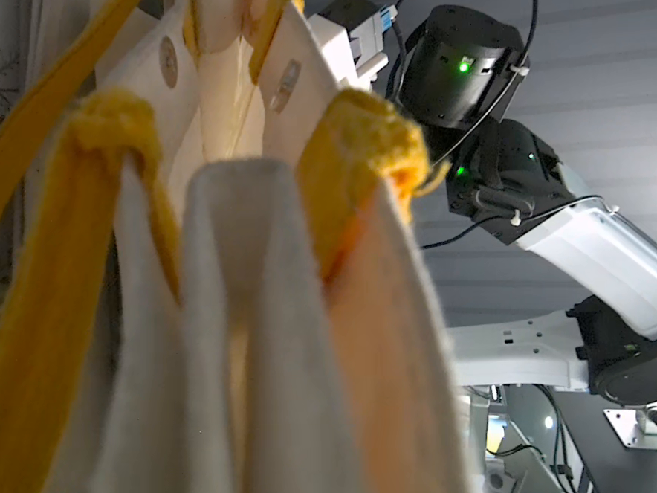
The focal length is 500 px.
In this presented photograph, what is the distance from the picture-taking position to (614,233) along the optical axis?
1.447ft

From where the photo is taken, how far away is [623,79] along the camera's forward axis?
0.76 metres

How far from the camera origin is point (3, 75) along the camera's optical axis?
7.59 inches

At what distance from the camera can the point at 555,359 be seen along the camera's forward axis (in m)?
0.56

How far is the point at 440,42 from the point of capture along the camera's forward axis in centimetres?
34.7

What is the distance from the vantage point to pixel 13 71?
7.83 inches

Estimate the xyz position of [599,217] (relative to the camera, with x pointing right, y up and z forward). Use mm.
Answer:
(201, 21, 432)

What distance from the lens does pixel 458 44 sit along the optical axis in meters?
0.35

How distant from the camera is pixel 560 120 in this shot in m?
0.79

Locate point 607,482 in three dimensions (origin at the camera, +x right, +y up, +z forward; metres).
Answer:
(0.430, -0.355, 0.896)

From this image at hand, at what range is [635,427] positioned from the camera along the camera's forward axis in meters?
1.02

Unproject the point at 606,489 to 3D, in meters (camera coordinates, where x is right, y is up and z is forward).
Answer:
(0.422, -0.359, 0.882)
